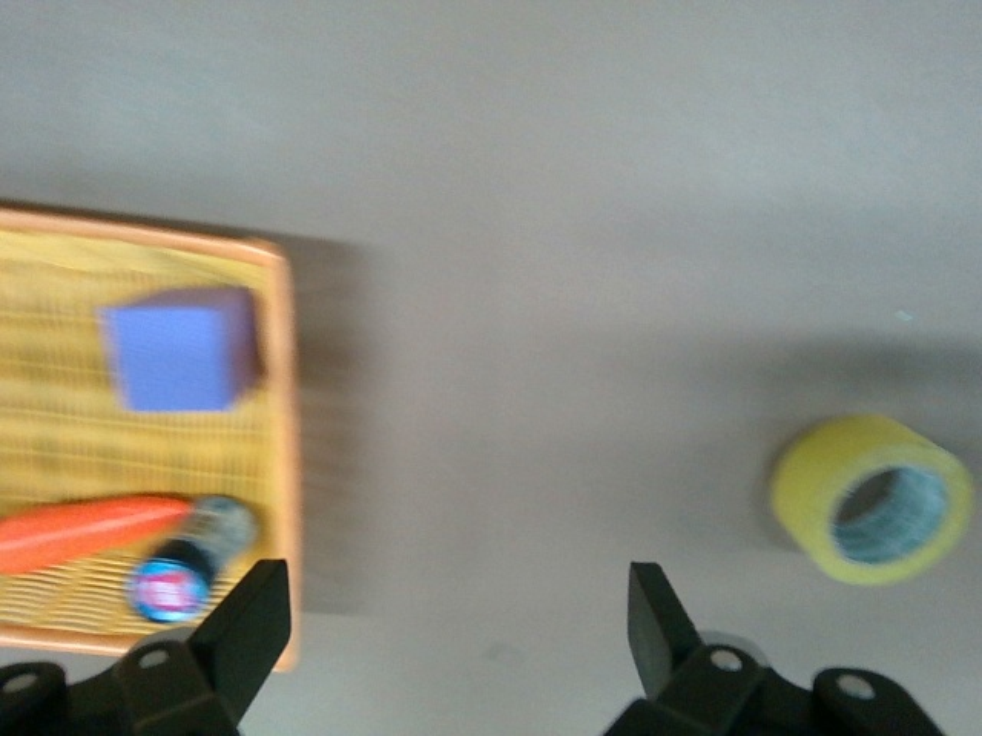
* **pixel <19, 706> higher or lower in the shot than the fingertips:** lower
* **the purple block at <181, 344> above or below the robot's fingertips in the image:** above
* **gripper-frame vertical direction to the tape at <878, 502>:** down
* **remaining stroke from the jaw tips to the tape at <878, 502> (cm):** 28
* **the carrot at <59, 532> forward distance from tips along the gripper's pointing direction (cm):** 23
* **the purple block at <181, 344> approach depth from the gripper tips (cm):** 16
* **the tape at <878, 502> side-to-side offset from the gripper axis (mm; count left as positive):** -298
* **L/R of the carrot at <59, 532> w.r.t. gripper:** left
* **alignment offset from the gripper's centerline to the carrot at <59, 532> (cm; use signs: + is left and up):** +29, -7
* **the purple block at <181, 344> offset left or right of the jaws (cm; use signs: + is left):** +16
